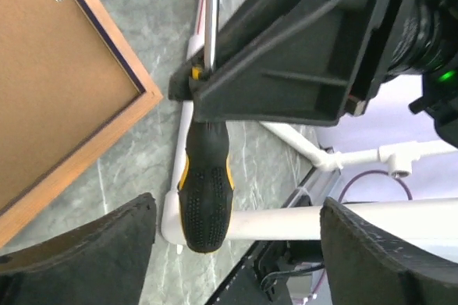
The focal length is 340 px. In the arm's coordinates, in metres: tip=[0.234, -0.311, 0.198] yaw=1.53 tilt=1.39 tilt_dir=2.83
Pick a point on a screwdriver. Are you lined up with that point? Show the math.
Screwdriver: pixel (205, 186)
Going straight down, the gripper lands at: (46, 231)
Gap right in the picture ≈ 0.004 m
Gap up in the picture ≈ 0.011 m
Picture right, in the arm's axes = (cos(yaw), sin(yaw)) = (cos(1.53), sin(1.53)) = (0.041, 0.999)
Picture up, in the arm's axes = (-sin(yaw), cos(yaw)) = (-0.999, 0.041)
Move = gap right * picture right + gap up * picture up = 0.004 * (0.041, 0.999) + 0.011 * (-0.999, 0.041) = (-0.011, 0.004) m
New position = tip + move = (0.234, -0.311) + (-0.011, 0.004) = (0.223, -0.307) m
Distance to move = sqrt((-0.011)^2 + 0.004^2) = 0.012 m
Lined up (within 0.02 m)? 0.012 < 0.02, so yes
